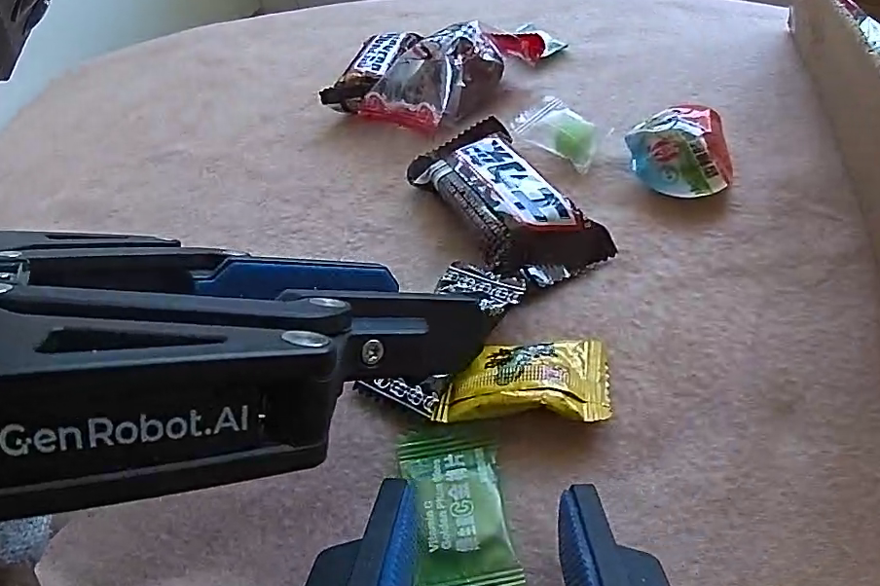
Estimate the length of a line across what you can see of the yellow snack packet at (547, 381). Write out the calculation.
Real size ≈ 4.1 cm
Opposite edges: (450, 381), (608, 381)
Size in the image = 608 - 450 = 158 px
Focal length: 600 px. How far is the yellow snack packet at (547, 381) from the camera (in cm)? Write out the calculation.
Depth = focal length × real size / size in the image = 600 × 4.1 / 158 = 15.6 cm
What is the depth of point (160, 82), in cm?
35.1
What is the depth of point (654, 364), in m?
0.158
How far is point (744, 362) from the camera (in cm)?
15.5
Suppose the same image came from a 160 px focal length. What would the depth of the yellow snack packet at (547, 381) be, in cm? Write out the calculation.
Depth = focal length × real size / size in the image = 160 × 4.1 / 158 = 4.2 cm
